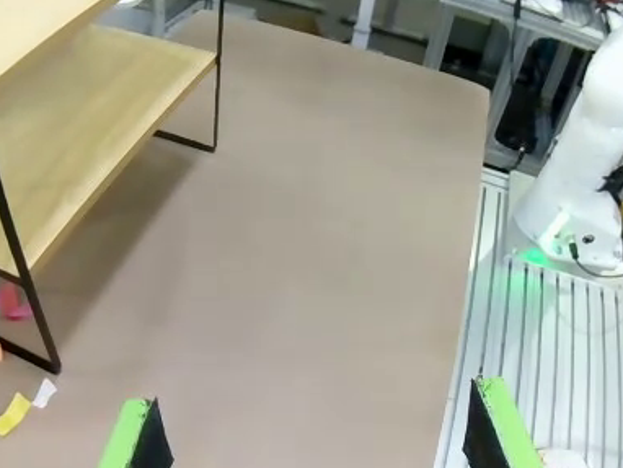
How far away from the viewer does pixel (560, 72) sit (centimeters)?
233.9 cm

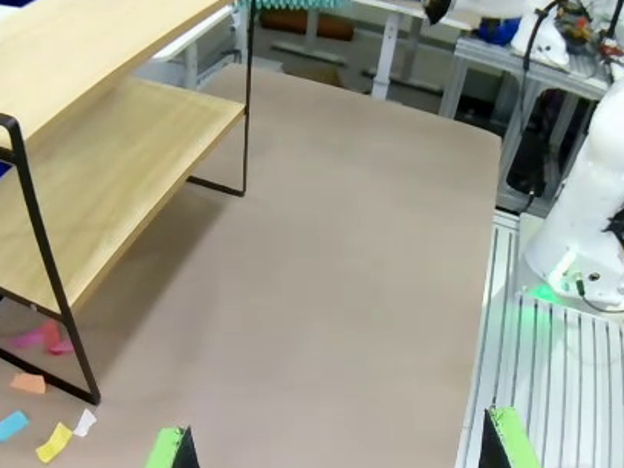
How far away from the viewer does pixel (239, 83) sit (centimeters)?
112.0 cm

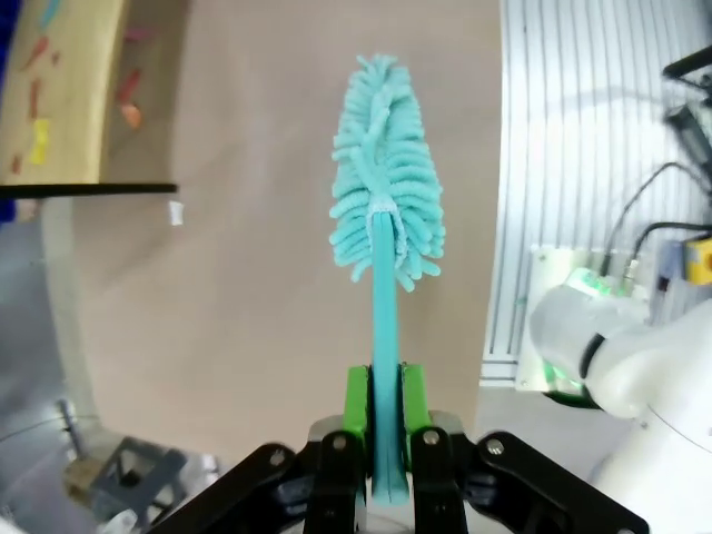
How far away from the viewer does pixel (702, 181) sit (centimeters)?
52.8 cm

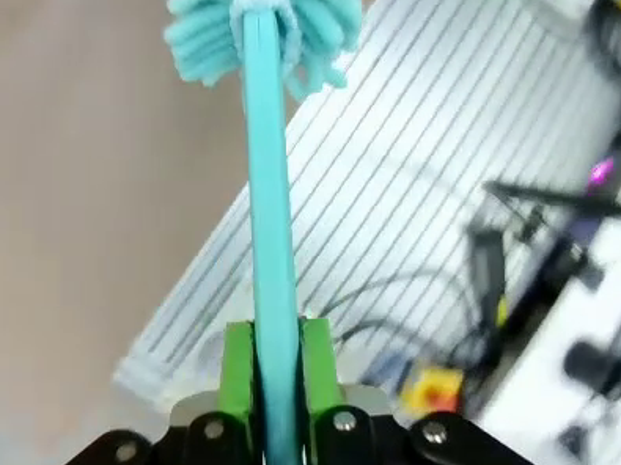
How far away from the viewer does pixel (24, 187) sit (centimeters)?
58.2 cm

